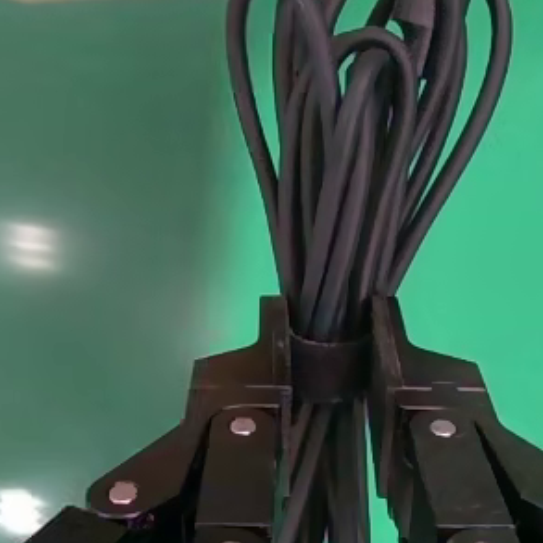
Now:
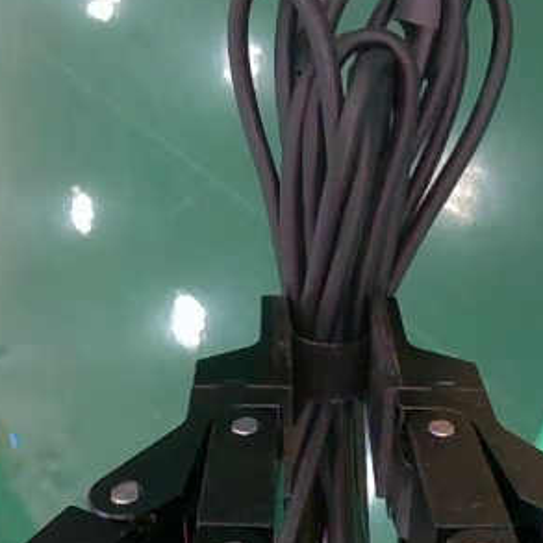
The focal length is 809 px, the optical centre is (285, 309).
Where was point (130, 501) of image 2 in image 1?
on the gripper
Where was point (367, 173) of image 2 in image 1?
moved
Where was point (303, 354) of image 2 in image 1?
on the gripper
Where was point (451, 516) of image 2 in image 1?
on the gripper
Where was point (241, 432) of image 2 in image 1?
on the gripper
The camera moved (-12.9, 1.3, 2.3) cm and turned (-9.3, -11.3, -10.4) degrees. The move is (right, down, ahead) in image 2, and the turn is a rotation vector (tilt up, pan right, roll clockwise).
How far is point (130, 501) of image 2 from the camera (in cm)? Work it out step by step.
Same point in image 1: it moves with the camera, so can't triangulate
Depth ≈ 10.7 cm
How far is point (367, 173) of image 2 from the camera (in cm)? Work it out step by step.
Same point in image 1: it moved, so can't triangulate
Depth ≈ 14.9 cm
